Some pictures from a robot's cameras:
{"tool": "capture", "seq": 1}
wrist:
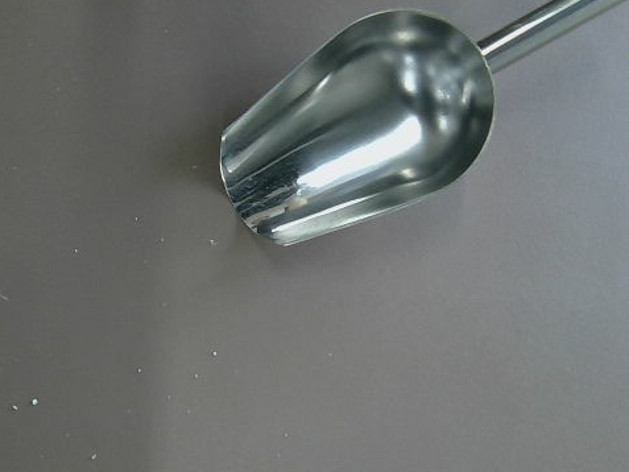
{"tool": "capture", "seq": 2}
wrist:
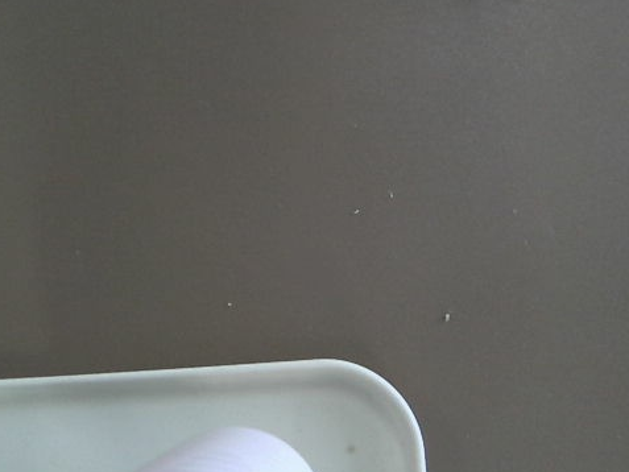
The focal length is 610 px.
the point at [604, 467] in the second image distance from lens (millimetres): 226
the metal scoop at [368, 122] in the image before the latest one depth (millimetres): 329
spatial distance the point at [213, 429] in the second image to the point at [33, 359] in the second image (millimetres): 80
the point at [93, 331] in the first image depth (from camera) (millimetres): 331
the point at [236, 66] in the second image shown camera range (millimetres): 253
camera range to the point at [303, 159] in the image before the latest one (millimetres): 329
